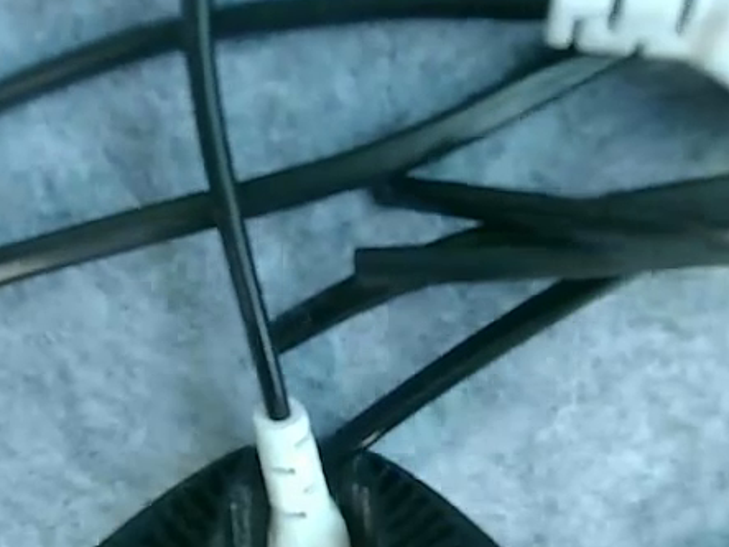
**Question:** What distance is pixel (499, 144) from the camera at?
**Answer:** approx. 11.6 cm

**Question:** What distance is pixel (443, 388) from the camera at?
**Answer:** approx. 12.4 cm

**Question:** What distance is pixel (422, 422) from the camera at?
**Answer:** approx. 13.1 cm

